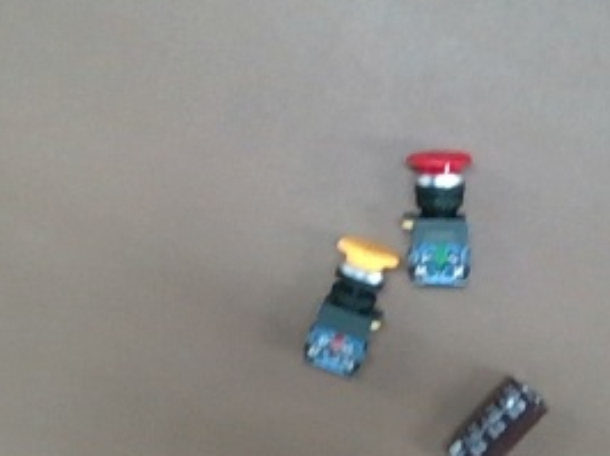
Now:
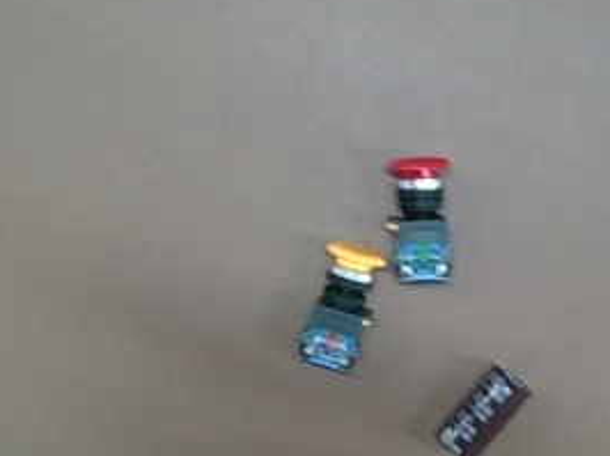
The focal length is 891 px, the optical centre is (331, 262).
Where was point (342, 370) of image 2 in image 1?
[348, 374]
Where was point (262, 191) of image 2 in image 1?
[272, 180]
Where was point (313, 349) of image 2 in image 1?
[317, 350]
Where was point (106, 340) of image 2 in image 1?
[102, 329]
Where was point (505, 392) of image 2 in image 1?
[520, 407]
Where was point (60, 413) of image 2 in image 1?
[52, 403]
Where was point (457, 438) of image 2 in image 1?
[466, 453]
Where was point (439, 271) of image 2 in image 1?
[455, 274]
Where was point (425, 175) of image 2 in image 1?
[446, 170]
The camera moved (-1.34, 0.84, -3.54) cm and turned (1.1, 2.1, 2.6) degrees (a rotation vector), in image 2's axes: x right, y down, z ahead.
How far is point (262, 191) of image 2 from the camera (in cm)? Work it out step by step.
Same point in image 1: (272, 180)
Lens distortion: small
Without the rotation = (272, 180) rotated by (-1.1, -2.1, -2.6) degrees = (236, 200)
Parallax in x = 236 − 262 = -26 px
Pixels from centre = 236 − 331 = -95 px
Depth = (focal length × move right − pixels from centre × move ahead) ÷ parallax = (891 × (-1.34) − (-95) × (-3.54)) ÷ (-26) = (-1193.94 − 336.3) ÷ (-26) = -1530.24 ÷ (-26) = 58.9 cm
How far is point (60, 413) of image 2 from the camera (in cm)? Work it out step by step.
Same point in image 1: (52, 403)
Lens distortion: small
Without the rotation = (52, 403) rotated by (-1.1, -2.1, -2.6) degrees = (22, 436)
Parallax in x = 22 − 60 = -38 px
Pixels from centre = 22 − 331 = -309 px
Depth = (focal length × move right − pixels from centre × move ahead) ÷ parallax = (891 × (-1.34) − (-309) × (-3.54)) ÷ (-38) = (-1193.94 − 1093.86) ÷ (-38) = -2287.8 ÷ (-38) = 60.2 cm
